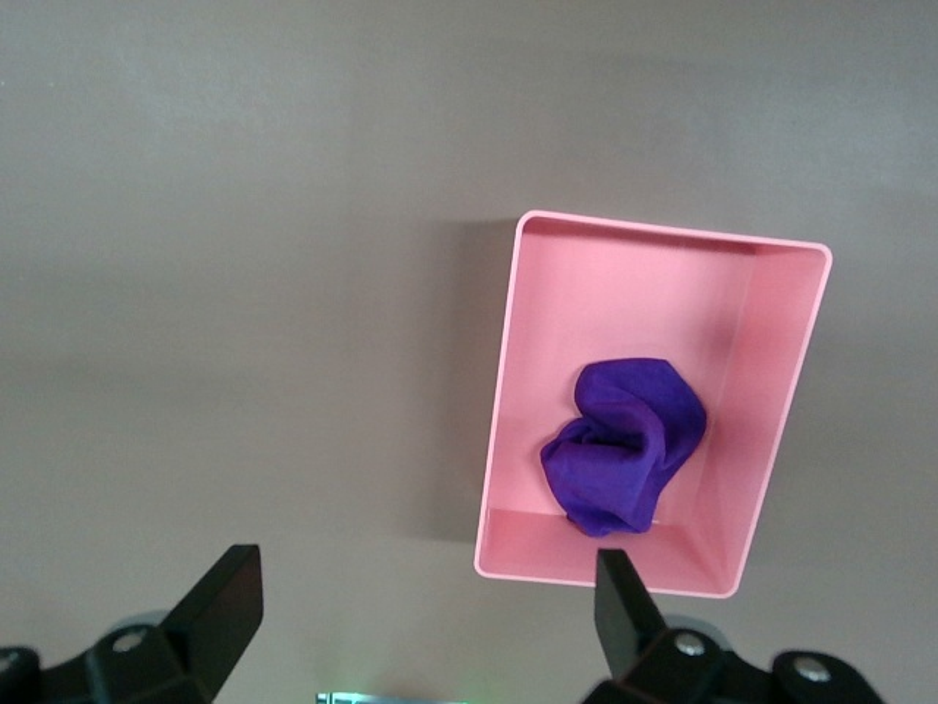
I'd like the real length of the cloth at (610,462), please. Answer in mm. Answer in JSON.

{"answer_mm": 187}

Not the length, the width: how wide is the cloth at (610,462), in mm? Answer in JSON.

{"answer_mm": 119}

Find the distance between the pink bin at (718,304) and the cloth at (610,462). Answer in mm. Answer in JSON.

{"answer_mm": 184}

